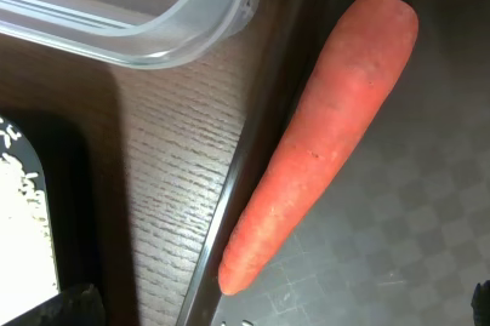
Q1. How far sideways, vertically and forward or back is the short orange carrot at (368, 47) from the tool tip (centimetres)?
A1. Head 2.8 cm right, 4.8 cm up and 6.8 cm forward.

